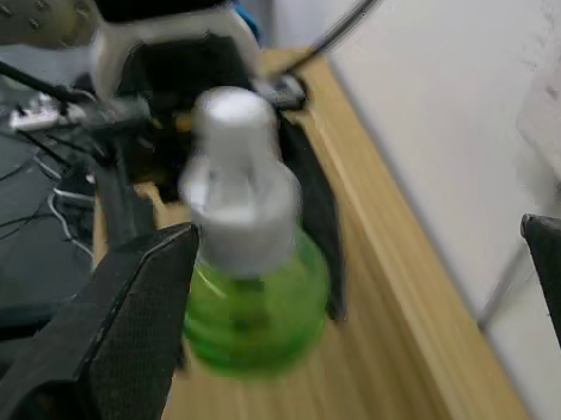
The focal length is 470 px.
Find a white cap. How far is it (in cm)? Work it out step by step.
Position in the image: (241, 192)
Endpoints: (182, 198), (285, 168)
Size in pixels = sqrt((285 - 182)**2 + (198 - 168)**2) = 107 px
Real size ~ 2.6 cm
Distance from the camera = focal length * real size / size in pixels = 470 * 2.6 / 107 = 11.4 cm
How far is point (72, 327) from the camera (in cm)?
6.4
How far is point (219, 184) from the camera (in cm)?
10.8
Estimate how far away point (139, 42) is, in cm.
15.5
